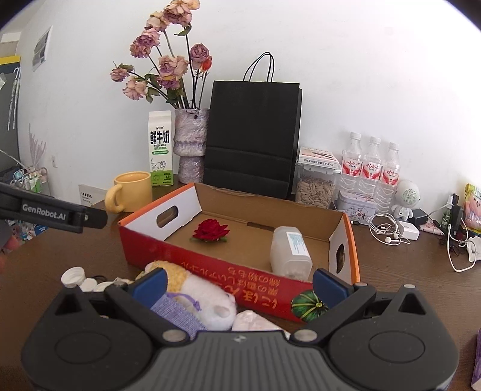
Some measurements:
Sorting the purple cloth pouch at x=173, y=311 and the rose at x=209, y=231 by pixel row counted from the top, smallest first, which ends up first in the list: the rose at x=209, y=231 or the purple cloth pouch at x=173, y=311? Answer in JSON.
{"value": "the rose"}
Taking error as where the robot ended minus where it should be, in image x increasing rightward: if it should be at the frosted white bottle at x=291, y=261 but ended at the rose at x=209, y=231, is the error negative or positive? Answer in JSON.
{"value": "negative"}
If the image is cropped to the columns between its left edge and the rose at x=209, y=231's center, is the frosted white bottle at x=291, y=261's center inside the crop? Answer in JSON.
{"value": "no"}
